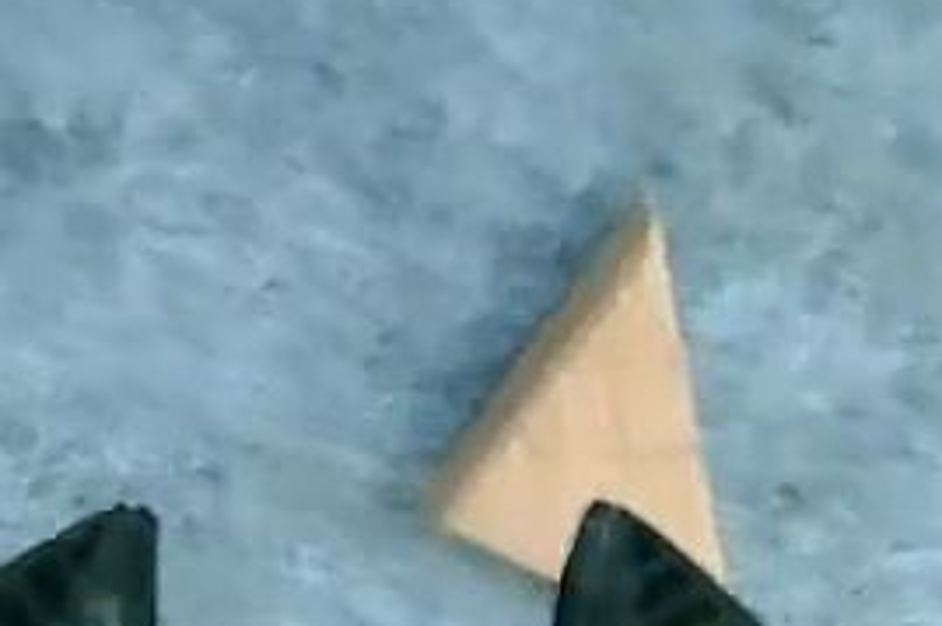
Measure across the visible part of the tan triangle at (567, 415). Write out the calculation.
Real size: about 2.1 cm
Edge pixels: (463, 435), (691, 393)
Size in the image = sqrt((691 - 463)^2 + (435 - 393)^2) = 232 px
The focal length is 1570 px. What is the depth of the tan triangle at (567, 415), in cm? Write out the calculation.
Depth = focal length * real size / size in the image = 1570 * 2.1 / 232 = 14.2 cm
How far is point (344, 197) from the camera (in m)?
0.142
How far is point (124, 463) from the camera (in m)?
0.153
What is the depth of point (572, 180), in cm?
14.0
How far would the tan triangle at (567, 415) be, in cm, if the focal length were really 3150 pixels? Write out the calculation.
Depth = focal length * real size / size in the image = 3150 * 2.1 / 232 = 28.5 cm
